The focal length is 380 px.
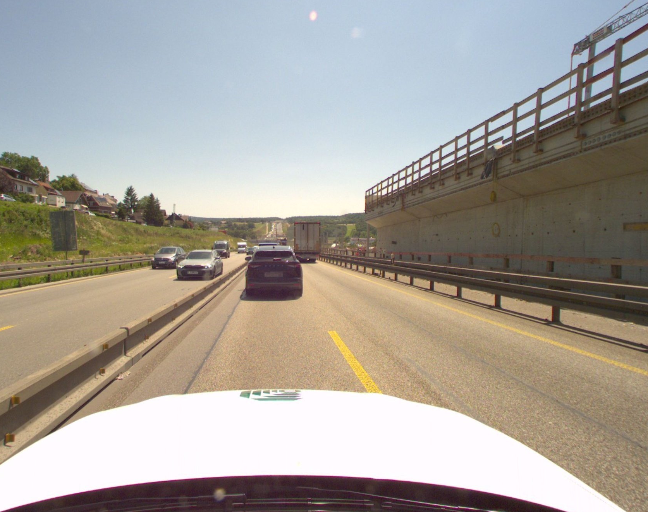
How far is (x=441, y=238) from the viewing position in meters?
22.8

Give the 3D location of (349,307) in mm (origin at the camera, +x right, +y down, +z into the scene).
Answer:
(581, 1298, 9849)

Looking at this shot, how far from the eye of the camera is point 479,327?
303 inches

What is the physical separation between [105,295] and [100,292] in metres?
1.16

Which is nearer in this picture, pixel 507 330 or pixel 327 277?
pixel 507 330

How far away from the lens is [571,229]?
1352cm

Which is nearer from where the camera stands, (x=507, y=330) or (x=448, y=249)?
(x=507, y=330)

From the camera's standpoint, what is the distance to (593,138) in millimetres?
11229

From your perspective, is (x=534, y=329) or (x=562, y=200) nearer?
(x=534, y=329)

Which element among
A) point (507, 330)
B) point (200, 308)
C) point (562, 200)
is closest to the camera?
point (507, 330)

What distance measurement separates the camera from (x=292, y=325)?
7396 mm

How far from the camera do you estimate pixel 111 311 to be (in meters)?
8.63

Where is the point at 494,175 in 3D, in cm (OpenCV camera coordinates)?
(637, -309, 1564)

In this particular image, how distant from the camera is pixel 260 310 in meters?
9.11

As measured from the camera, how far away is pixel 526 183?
14.6 metres

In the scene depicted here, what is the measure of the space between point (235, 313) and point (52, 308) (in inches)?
198

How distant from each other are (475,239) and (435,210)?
12.7ft

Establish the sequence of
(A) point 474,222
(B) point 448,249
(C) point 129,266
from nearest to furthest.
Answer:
(A) point 474,222 → (B) point 448,249 → (C) point 129,266

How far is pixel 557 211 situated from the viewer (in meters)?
14.1

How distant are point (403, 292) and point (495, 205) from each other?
23.7 ft

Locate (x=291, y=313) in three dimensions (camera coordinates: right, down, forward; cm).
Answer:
(-83, 133, 880)

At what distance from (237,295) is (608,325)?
8.99 meters

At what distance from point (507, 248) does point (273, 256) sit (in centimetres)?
1056
